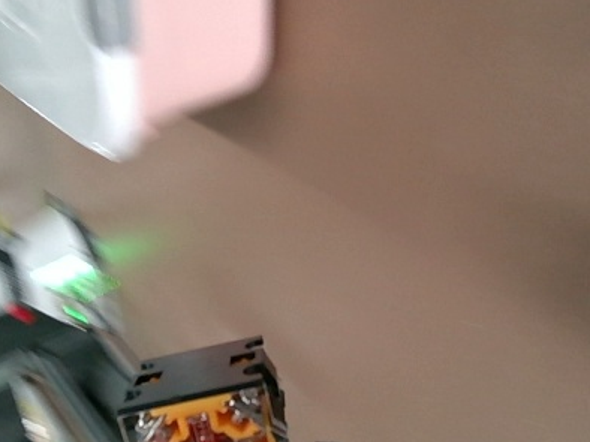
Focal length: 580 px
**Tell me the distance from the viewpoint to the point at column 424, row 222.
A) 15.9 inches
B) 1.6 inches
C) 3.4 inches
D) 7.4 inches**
A

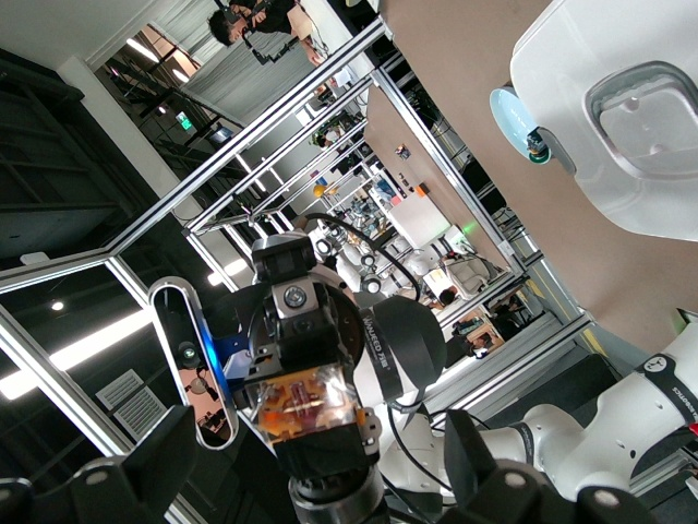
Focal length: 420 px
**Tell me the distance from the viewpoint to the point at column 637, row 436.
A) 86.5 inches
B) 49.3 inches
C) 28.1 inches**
C

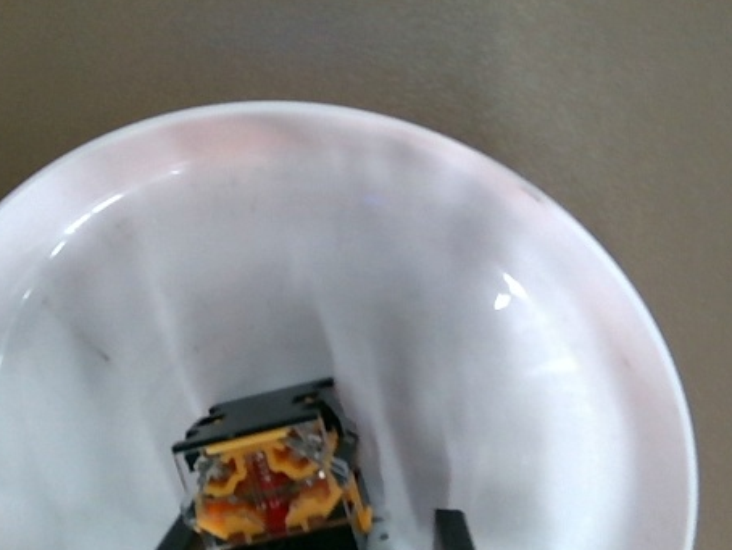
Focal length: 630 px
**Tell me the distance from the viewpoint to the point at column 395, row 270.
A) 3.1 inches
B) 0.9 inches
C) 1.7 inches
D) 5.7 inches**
D

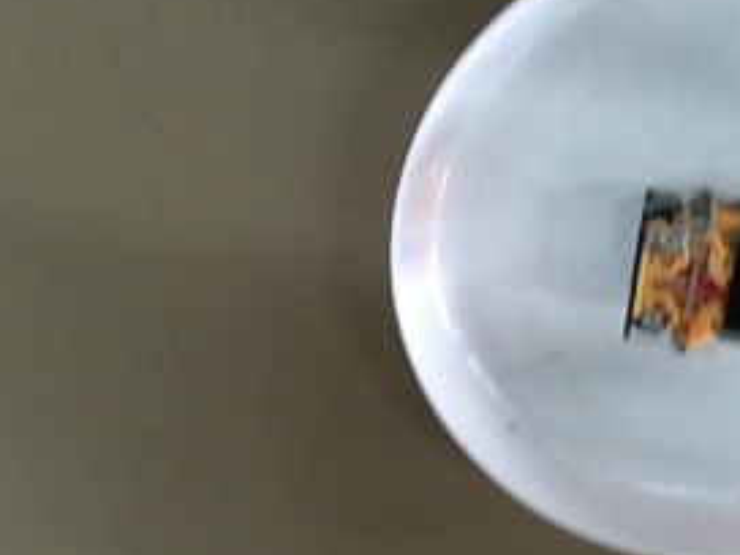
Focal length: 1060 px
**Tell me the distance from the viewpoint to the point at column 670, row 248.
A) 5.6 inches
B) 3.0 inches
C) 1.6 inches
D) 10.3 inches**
D

